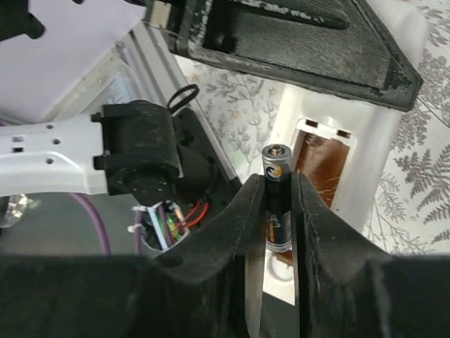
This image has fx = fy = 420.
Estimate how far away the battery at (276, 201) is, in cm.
15.6
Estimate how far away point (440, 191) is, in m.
0.371
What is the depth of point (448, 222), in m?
0.360
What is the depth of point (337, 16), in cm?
15.1
